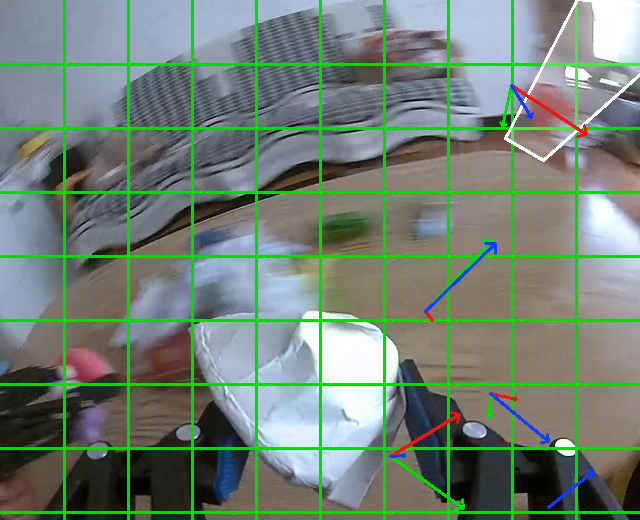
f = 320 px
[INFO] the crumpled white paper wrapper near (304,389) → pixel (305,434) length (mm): 13
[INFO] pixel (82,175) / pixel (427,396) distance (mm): 1670
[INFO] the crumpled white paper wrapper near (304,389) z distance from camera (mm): 83
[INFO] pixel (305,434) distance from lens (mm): 78
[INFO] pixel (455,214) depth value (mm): 389
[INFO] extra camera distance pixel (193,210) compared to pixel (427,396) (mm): 991
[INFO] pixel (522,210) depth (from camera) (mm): 358
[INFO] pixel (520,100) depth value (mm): 1662
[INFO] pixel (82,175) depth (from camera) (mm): 1181
